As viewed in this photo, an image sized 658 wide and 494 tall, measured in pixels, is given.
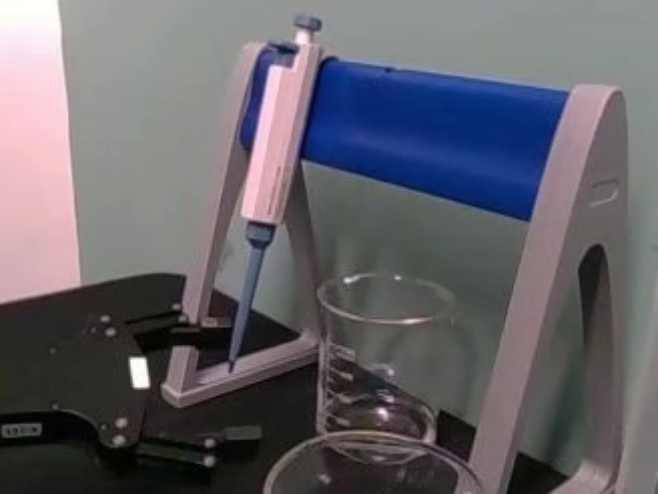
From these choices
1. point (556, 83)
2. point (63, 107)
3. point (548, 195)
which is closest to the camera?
point (548, 195)

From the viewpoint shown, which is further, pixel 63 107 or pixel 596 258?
pixel 63 107

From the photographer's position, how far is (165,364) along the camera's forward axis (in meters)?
0.673

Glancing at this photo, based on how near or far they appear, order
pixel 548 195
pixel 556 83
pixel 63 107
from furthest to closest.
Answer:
pixel 63 107
pixel 556 83
pixel 548 195

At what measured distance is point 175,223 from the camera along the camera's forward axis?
2.966 feet

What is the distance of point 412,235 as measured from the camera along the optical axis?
629 millimetres

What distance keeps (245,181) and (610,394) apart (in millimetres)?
273

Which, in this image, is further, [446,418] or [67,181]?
[67,181]

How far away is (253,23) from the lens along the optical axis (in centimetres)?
72.8

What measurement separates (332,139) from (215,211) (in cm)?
10.7

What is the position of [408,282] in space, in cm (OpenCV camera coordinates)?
(5.8, 2.6, 57.5)

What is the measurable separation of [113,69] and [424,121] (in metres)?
0.594

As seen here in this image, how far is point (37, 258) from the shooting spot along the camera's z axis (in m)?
1.094

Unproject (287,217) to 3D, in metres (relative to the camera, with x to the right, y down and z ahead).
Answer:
(-0.033, -0.023, 0.637)

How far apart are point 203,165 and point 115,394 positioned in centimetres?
48.8

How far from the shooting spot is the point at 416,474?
0.575ft

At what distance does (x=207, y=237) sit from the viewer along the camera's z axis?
0.577 meters

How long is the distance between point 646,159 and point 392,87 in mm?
157

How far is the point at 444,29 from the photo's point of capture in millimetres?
565

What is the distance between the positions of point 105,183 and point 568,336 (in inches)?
26.97

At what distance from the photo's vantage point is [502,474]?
407 mm

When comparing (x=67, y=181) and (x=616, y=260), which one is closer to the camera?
(x=616, y=260)

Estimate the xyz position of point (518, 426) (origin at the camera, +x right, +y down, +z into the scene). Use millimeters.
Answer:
(98, 93, 404)
